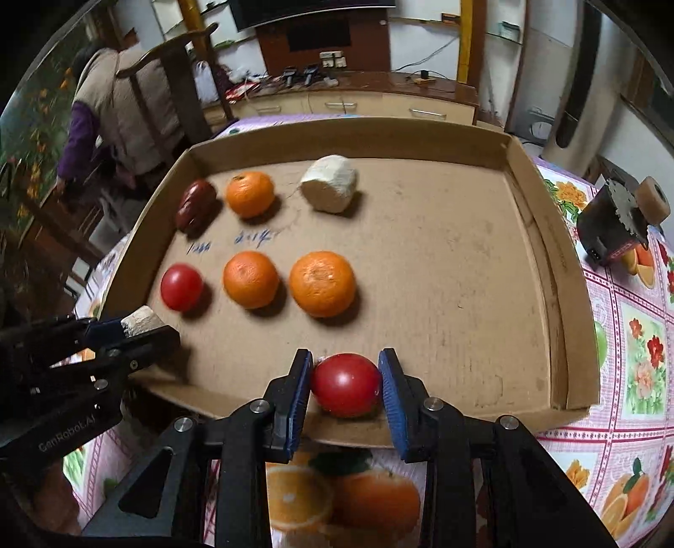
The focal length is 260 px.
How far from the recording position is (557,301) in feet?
0.382

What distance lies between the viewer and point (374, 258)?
0.504 feet

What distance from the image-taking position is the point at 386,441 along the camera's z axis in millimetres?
90

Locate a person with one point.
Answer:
(110, 113)

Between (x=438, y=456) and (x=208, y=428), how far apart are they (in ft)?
0.229

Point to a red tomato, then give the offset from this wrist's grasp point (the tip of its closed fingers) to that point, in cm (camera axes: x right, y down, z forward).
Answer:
[181,287], offset (-9.8, -3.8, 0.4)

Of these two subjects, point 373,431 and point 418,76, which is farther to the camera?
point 418,76

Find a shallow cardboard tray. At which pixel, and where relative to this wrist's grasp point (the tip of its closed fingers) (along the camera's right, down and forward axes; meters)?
(543, 235), offset (0.133, -0.072, 0.004)

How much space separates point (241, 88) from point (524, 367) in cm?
240.1

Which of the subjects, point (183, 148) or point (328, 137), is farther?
point (183, 148)

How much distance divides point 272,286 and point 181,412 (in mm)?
100

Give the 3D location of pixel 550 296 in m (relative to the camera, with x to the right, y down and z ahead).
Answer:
(0.130, 0.005, 0.124)

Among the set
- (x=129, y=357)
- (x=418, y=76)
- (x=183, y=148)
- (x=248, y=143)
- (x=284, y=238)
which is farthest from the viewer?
(x=418, y=76)

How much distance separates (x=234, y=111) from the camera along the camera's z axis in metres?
1.607

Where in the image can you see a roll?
(651, 201)

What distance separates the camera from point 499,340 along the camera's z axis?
0.408 feet

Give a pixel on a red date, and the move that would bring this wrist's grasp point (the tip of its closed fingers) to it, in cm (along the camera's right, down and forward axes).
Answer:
(194, 203), offset (-11.6, -10.2, 3.8)

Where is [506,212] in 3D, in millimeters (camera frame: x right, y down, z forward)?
(123, -58, 161)

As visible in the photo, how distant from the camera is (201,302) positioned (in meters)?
0.155

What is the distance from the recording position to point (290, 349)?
136 millimetres

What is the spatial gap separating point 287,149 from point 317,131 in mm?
32

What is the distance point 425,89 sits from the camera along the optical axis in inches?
48.21
